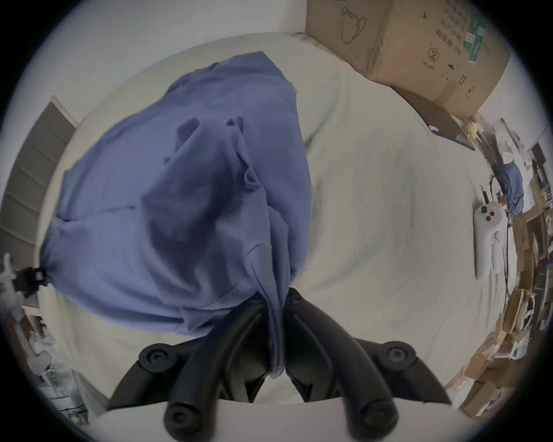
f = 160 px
What's the distance from my viewpoint to the spot at (370, 346)? Answer: The z-distance from the camera to the spot at (370, 346) is 52 mm.
Report the depth value at the spot at (264, 115). Answer: From where the picture was taken, the spot at (264, 115) is about 159 mm away.
Estimate depth: the spot at (265, 183). Answer: The camera's distance to the spot at (265, 183) comes out to 132 mm.
So how far is the spot at (322, 315) from the spot at (265, 183)? Answer: The actual distance between the spot at (322, 315) and the spot at (265, 183) is close to 104 mm.
what depth is the spot at (322, 315) at Answer: From the look of it, the spot at (322, 315) is 72 mm from the camera.
The spot at (292, 326) — depth? Answer: The spot at (292, 326) appears at a camera distance of 74 mm.
